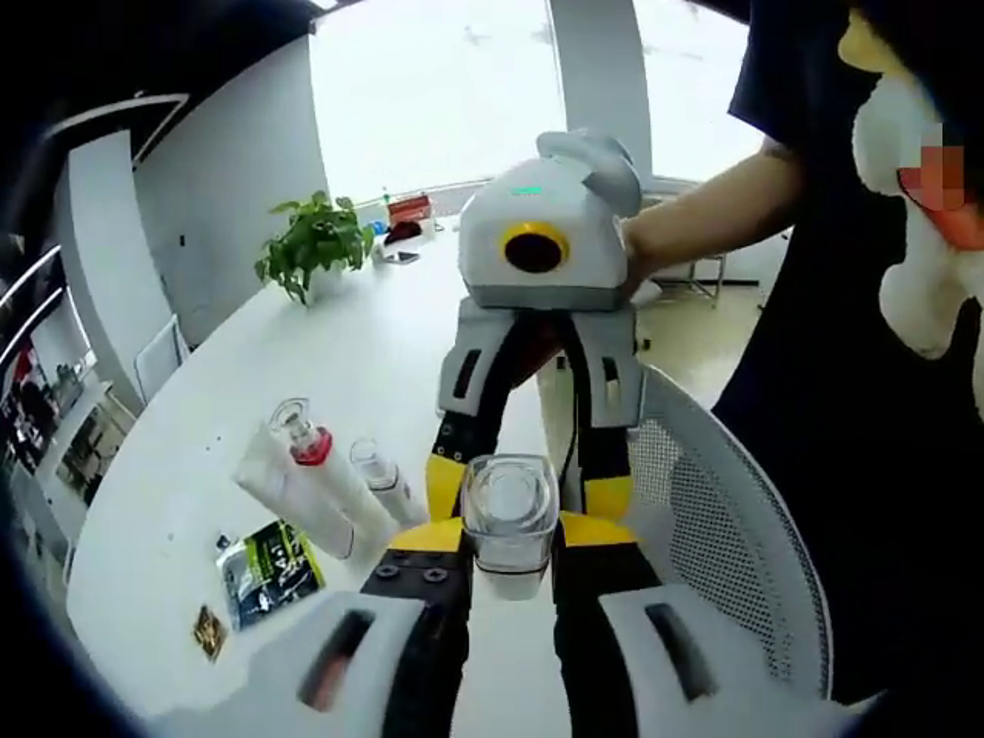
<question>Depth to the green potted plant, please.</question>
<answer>That's 30.6 inches.</answer>
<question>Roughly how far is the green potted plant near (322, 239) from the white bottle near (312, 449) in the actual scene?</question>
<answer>About 30.3 inches.</answer>
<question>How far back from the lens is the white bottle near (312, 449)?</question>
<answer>I'd estimate 9.7 inches.</answer>
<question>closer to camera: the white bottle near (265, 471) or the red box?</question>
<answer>It's the white bottle.</answer>
